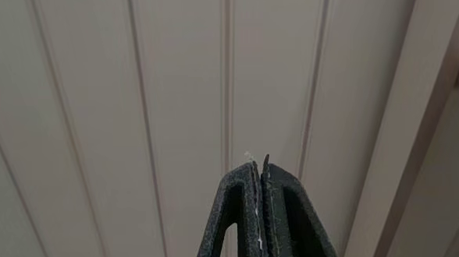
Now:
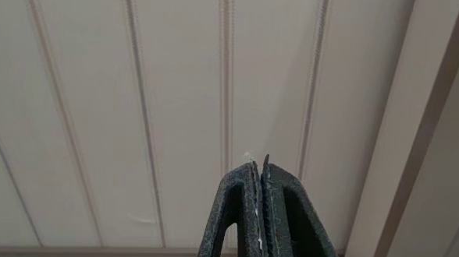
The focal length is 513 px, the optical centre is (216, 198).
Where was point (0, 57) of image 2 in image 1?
[30, 137]
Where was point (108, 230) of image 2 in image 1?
out of view
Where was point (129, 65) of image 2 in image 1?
[142, 144]
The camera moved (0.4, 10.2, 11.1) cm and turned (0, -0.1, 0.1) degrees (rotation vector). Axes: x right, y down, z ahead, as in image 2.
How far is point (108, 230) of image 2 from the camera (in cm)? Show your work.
Match in image 1: out of view, so can't triangulate
Estimated depth ≈ 101.4 cm
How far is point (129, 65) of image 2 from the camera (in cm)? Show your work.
Match in image 1: (142, 144)
Lens distortion: small
Without the rotation = (142, 144) rotated by (0, 0.1, -0.1) degrees = (143, 144)
Shift in y = 144 − 65 = 79 px
Pixels from centre = 144 − 198 = -54 px
Depth = (focal length × move down − pixels from centre × move ahead) ÷ shift = (513 × 10.2 − (-54) × 11.1) ÷ 79 = (5232.6 − (-599.4)) ÷ 79 = 5832 ÷ 79 = 73.8 cm
